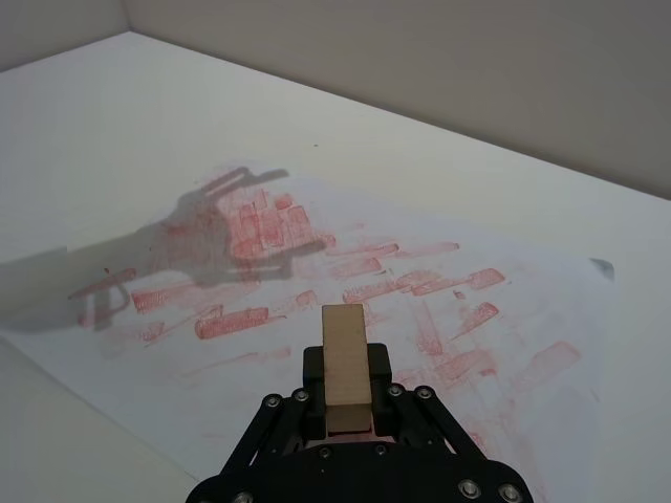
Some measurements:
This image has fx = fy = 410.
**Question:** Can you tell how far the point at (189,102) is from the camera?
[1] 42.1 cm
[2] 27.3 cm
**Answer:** 1

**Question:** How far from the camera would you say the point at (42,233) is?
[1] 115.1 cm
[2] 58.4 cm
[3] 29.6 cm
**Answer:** 3

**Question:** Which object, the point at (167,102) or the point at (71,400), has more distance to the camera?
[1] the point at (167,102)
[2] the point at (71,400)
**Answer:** 1

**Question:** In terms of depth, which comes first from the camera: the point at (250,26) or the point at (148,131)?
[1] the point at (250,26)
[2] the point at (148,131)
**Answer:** 2

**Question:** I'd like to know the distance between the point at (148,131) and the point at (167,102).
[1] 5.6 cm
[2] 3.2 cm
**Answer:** 1

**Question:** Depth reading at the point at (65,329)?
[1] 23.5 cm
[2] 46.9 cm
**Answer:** 1

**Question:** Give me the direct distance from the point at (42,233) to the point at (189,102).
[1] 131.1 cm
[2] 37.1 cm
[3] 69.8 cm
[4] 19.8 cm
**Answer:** 4

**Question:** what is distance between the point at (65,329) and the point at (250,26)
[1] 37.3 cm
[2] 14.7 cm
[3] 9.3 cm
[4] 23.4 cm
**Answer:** 1

